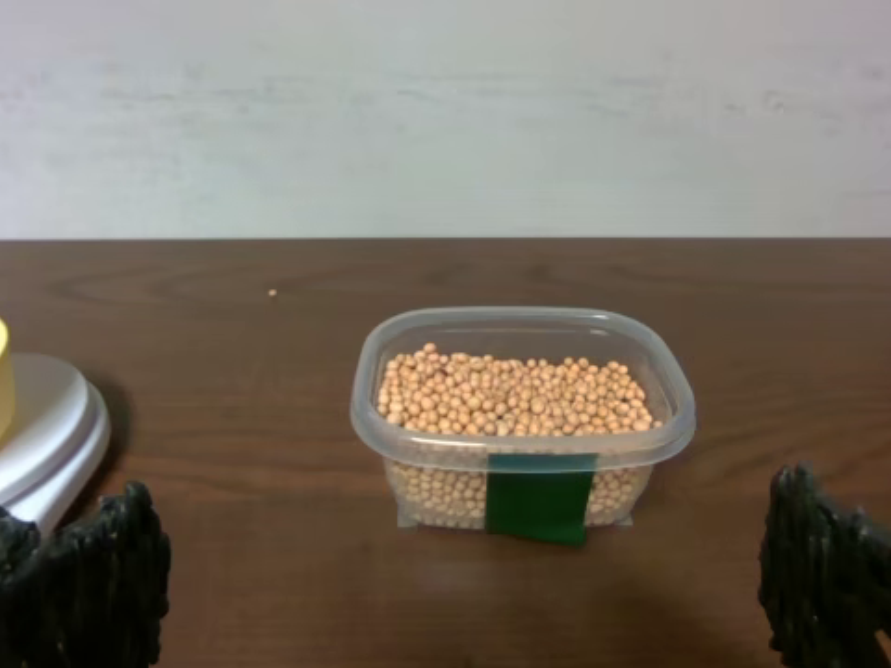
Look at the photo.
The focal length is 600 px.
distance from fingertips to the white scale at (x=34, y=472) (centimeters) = 28.1
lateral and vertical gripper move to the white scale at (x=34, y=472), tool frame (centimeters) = left by 20.2 and down by 11.1
